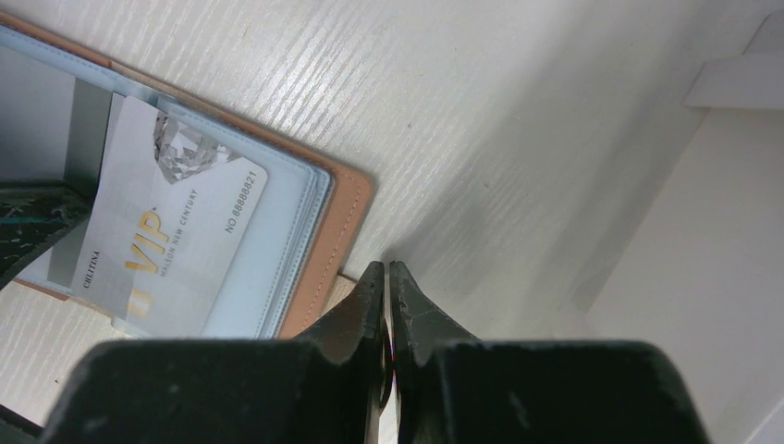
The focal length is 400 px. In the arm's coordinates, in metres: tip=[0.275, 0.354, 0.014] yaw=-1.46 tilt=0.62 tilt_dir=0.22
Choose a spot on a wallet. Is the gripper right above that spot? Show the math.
Wallet: at (309, 212)
Where the gripper would land: (386, 264)
Gap right in the picture ≈ -0.028 m
Gap up in the picture ≈ 0.020 m
Picture right, in the arm's axes = (cos(yaw), sin(yaw)) = (cos(-1.46), sin(-1.46)) = (0.111, -0.994)
Picture up, in the arm's axes = (-sin(yaw), cos(yaw)) = (0.994, 0.111)
Move = gap right × picture right + gap up × picture up = -0.028 × (0.111, -0.994) + 0.020 × (0.994, 0.111) = (0.017, 0.030) m
Goal = tip + move = (0.275, 0.354) + (0.017, 0.030) = (0.292, 0.384) m
Distance to move = √(0.017² + 0.030²) = 0.034 m
Lined up (within 0.02 m)? 0.034 ≥ 0.02, so no
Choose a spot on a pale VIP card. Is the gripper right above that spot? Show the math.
Pale VIP card: at (180, 189)
Where the gripper would land: (386, 264)
Gap right in the picture ≈ -0.074 m
Gap up in the picture ≈ 0.029 m
Picture right, in the arm's axes = (cos(yaw), sin(yaw)) = (cos(-1.46), sin(-1.46)) = (0.111, -0.994)
Picture up, in the arm's axes = (-sin(yaw), cos(yaw)) = (0.994, 0.111)
Move = gap right × picture right + gap up × picture up = -0.074 × (0.111, -0.994) + 0.029 × (0.994, 0.111) = (0.021, 0.077) m
Goal = tip + move = (0.275, 0.354) + (0.021, 0.077) = (0.296, 0.431) m
Distance to move = √(0.021² + 0.077²) = 0.080 m
Lined up (within 0.02 m)? 0.080 ≥ 0.02, so no
